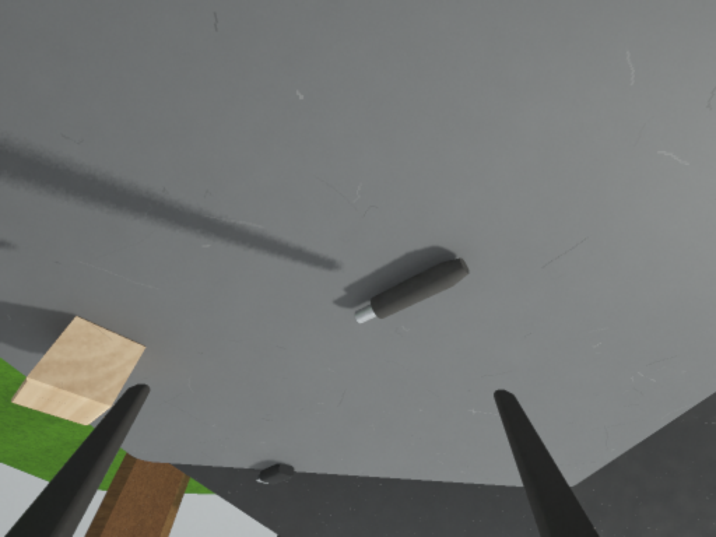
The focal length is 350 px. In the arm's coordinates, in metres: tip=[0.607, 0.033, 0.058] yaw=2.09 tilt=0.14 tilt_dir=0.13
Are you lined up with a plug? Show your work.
Plug: at (414, 290)
Going straight down, the gripper lands at: (336, 292)
Gap right in the image ≈ 0.030 m
Gap up in the image ≈ 0.013 m
Image right, in the arm's axes = (cos(yaw), sin(yaw)) = (cos(2.09), sin(2.09)) = (-0.496, 0.868)
Image up, in the arm's axes = (-sin(yaw), cos(yaw)) = (-0.868, -0.496)
Move = gap right * image right + gap up * image up = 0.030 * (-0.496, 0.868) + 0.013 * (-0.868, -0.496) = (-0.026, 0.020) m
Goal = tip + move = (0.607, 0.033) + (-0.026, 0.020) = (0.581, 0.053) m
Distance to move = sqrt((-0.026)^2 + 0.020^2) = 0.033 m
Lined up (within 0.02 m)? 0.033 >= 0.02, so no
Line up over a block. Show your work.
Block: at (80, 372)
Going straight down, the gripper lands at: (336, 292)
Gap right in the image ≈ -0.112 m
Gap up in the image ≈ -0.036 m
Image right, in the arm's axes = (cos(yaw), sin(yaw)) = (cos(2.09), sin(2.09)) = (-0.496, 0.868)
Image up, in the arm's axes = (-sin(yaw), cos(yaw)) = (-0.868, -0.496)
Move = gap right * image right + gap up * image up = -0.112 * (-0.496, 0.868) + (-0.036) * (-0.868, -0.496) = (0.087, -0.079) m
Goal = tip + move = (0.607, 0.033) + (0.087, -0.079) = (0.694, -0.046) m
Distance to move = sqrt(0.087^2 + (-0.079)^2) = 0.118 m
Lined up to begin with (within 0.02 m)? 0.118 >= 0.02, so no
